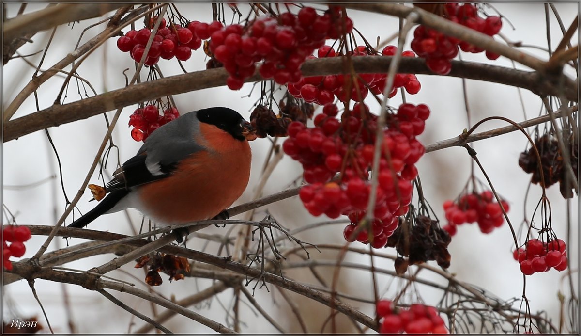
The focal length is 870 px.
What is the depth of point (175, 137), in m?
0.633
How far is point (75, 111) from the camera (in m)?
0.410
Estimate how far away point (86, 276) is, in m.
0.466
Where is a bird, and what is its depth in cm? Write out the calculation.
Position in the image: (183, 169)
Edges: (68, 225), (252, 133)
Size in the image = √((252 − 68)² + (225 − 133)²) = 206 px
True size ≈ 14.8 cm
Distance = focal length × true size / size in the image = 870 × 14.8 / 206 = 62.5 cm
